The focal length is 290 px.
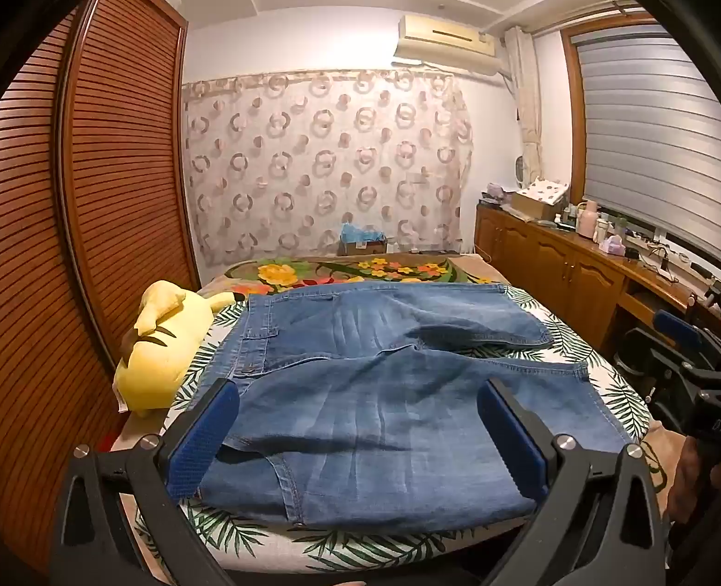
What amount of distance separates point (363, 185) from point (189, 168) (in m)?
1.292

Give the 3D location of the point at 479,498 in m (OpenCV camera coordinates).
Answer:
(0.095, 0.161, 0.168)

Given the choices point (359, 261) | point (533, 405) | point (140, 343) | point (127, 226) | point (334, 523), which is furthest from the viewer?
point (359, 261)

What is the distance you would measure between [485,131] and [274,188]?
66.20 inches

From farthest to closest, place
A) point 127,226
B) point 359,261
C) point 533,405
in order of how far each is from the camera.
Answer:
point 359,261
point 127,226
point 533,405

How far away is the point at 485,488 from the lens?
0.583ft

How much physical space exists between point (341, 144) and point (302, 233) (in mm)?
708

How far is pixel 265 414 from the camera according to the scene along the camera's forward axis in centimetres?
25.5

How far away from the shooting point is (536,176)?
1.678 metres

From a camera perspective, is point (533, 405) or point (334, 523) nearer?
point (334, 523)

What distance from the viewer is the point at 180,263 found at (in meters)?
1.024

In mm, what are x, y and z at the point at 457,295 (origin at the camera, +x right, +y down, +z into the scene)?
(186, 4, 526)

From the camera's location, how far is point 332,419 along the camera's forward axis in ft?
0.843

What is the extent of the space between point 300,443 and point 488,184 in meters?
2.214

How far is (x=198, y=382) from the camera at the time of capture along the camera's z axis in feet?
1.042

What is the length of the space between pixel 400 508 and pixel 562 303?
61.96 inches

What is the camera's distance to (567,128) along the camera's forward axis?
1.302 m

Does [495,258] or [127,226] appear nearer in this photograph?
[127,226]

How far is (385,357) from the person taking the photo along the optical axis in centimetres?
32.4

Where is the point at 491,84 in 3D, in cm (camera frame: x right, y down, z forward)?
(105.2, -168.4, 165.5)

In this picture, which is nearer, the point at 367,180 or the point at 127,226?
the point at 127,226

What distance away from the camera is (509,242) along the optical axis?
5.777 ft

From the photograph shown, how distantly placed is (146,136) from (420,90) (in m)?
1.809
